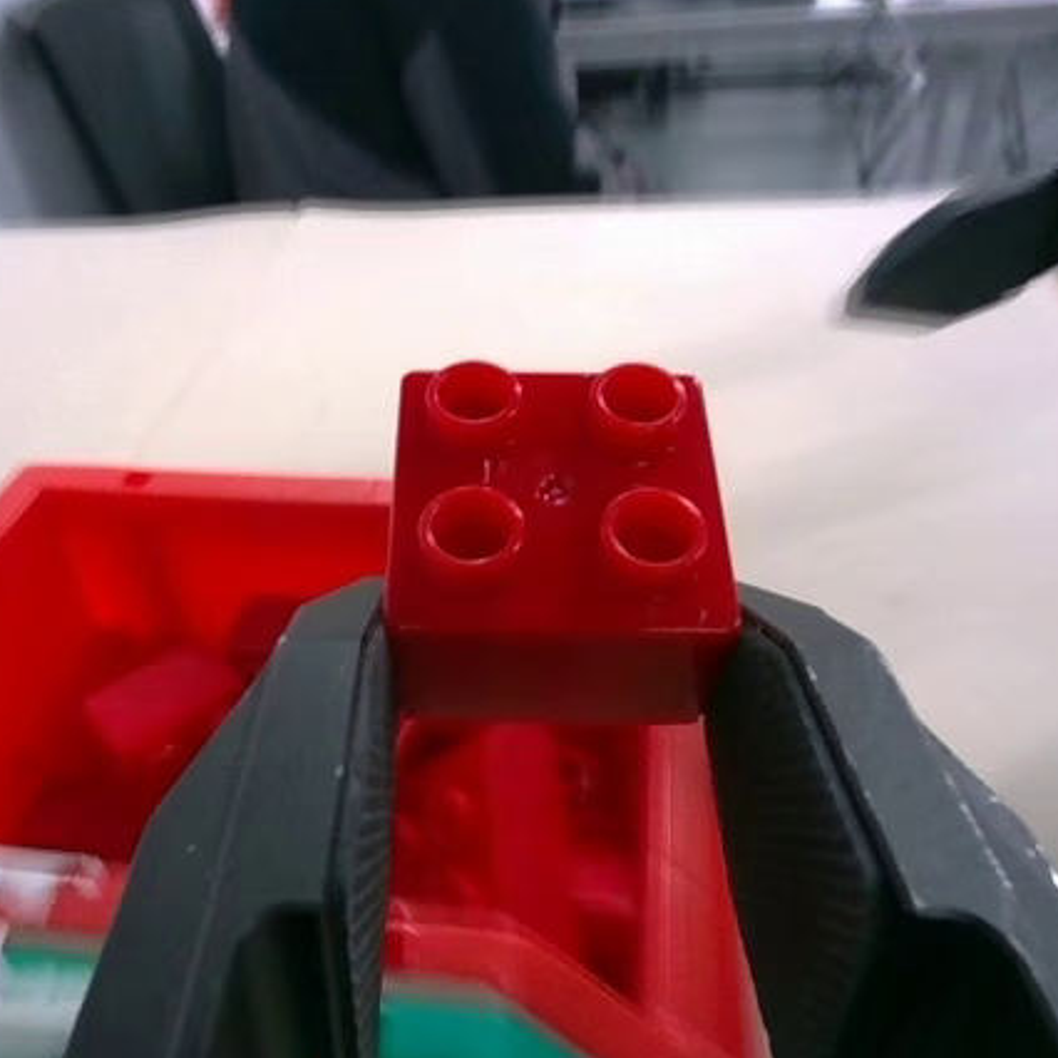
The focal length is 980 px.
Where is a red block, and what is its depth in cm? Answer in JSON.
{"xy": [560, 577], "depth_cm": 8.7}
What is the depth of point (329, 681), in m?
0.073
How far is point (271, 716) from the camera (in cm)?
7.0
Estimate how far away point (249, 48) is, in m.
0.927
